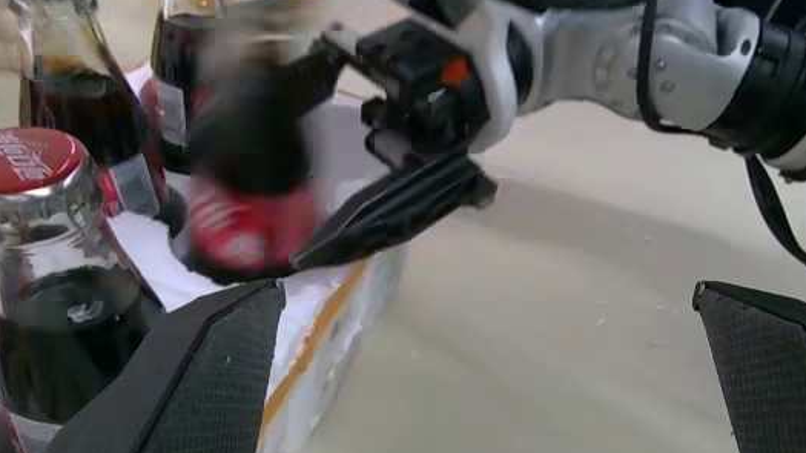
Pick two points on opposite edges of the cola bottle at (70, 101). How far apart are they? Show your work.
Physical span ~ 4.5 cm
Opposite edges: (20, 122), (125, 79)
Span in pixels = sqrt((125 - 20)**2 + (122 - 79)**2) = 113 px
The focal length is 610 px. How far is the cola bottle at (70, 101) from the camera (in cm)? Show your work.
Depth = focal length * physical span / span in pixels = 610 * 4.5 / 113 = 24.3 cm
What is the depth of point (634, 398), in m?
0.338
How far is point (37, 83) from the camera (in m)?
0.233
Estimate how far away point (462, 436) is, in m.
0.304
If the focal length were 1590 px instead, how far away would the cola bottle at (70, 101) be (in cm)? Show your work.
Depth = focal length * physical span / span in pixels = 1590 * 4.5 / 113 = 63.3 cm
